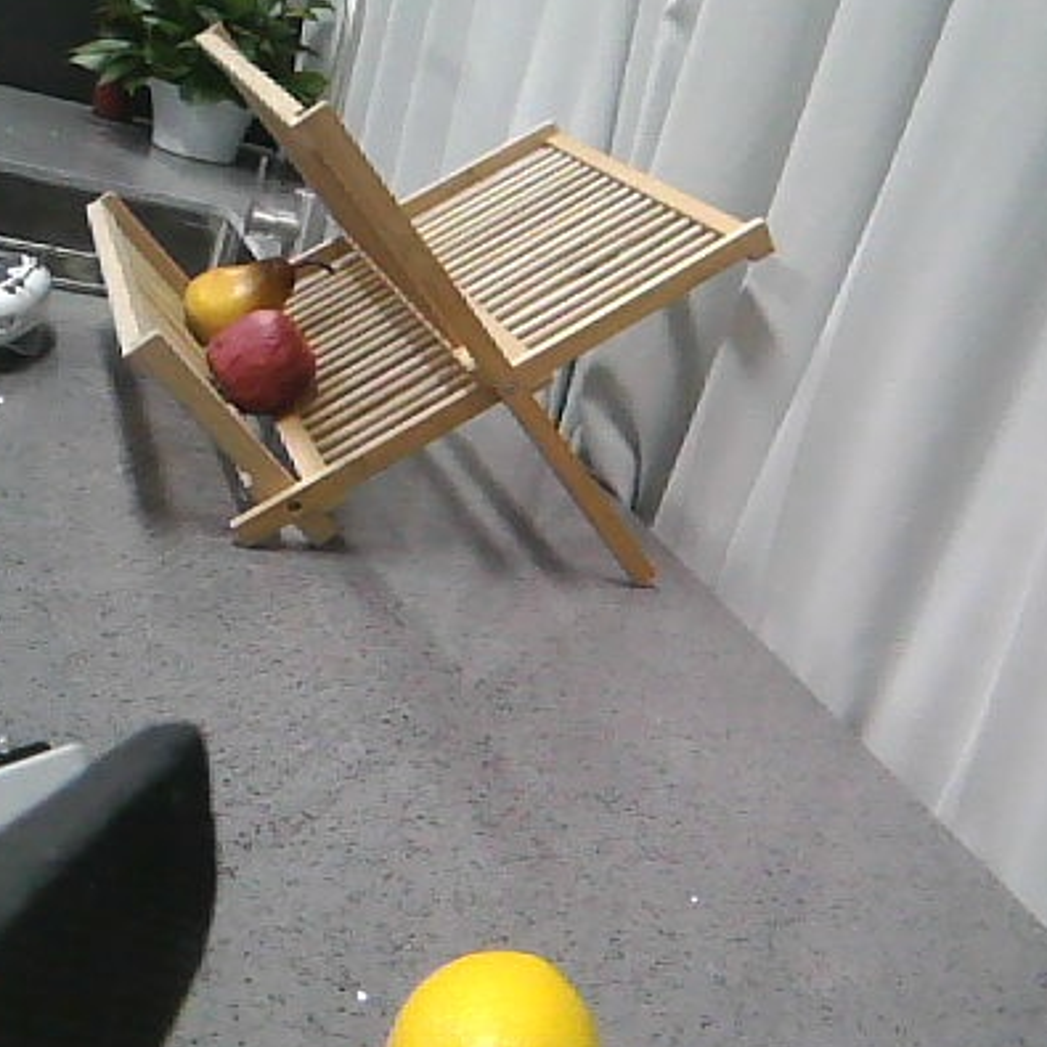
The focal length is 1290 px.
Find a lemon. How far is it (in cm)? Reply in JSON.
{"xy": [491, 1043], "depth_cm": 36.5}
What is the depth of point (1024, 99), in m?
0.76
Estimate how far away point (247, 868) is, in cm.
53.0
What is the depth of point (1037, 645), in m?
0.70
